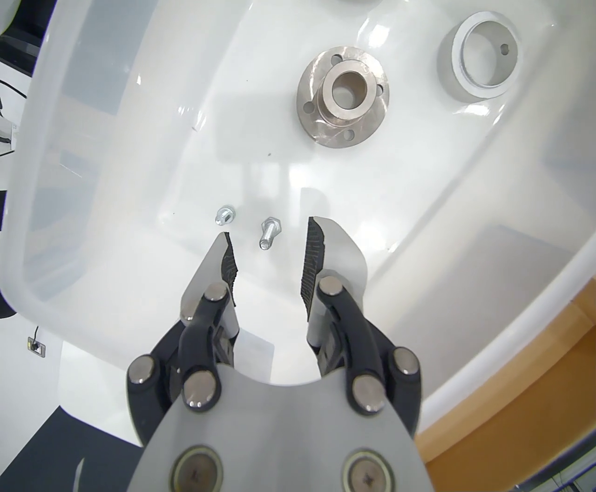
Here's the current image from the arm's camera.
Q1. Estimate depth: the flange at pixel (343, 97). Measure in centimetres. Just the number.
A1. 14

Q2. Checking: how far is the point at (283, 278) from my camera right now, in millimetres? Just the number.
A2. 189

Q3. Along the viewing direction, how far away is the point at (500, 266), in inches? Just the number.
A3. 6

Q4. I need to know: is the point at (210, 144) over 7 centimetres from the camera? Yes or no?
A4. Yes.

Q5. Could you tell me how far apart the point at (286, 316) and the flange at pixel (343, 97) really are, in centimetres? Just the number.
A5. 18

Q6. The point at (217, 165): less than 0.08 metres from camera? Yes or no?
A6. No.

